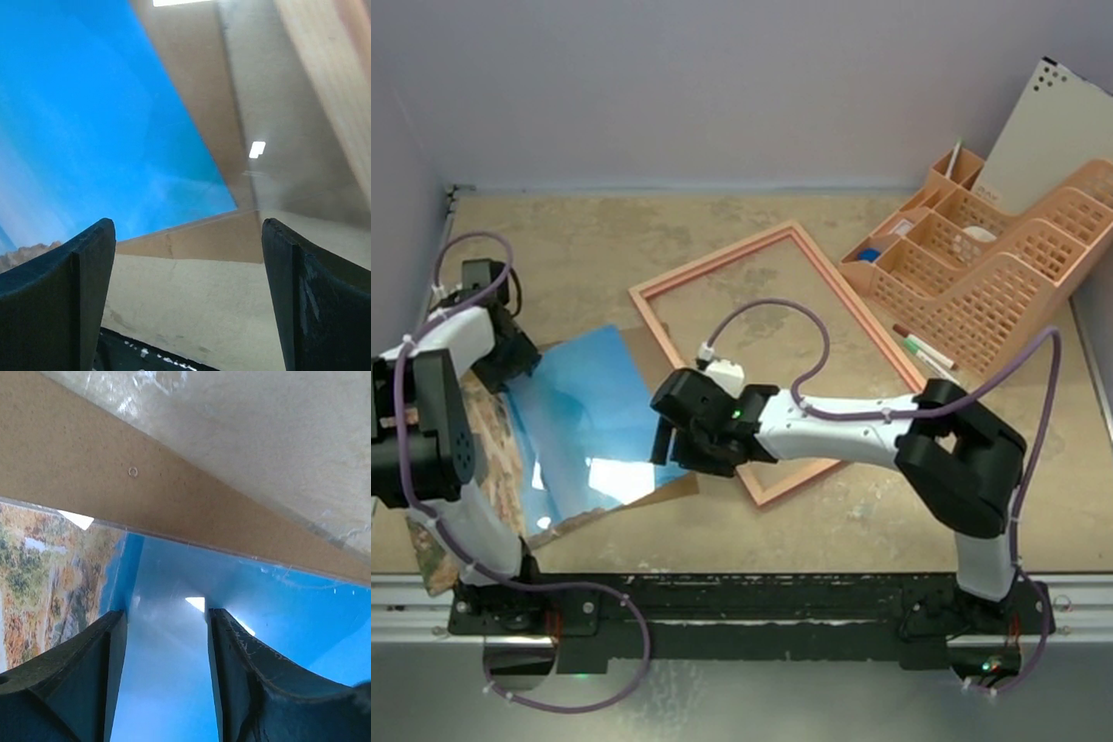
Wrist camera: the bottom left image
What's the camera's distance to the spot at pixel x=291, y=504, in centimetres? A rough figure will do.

about 14 centimetres

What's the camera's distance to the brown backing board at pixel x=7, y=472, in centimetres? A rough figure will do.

about 13 centimetres

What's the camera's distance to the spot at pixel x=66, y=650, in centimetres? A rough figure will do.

about 9 centimetres

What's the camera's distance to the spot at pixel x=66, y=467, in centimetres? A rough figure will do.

about 13 centimetres

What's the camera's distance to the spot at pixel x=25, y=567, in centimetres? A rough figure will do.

about 14 centimetres

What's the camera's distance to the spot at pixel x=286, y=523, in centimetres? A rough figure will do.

about 14 centimetres

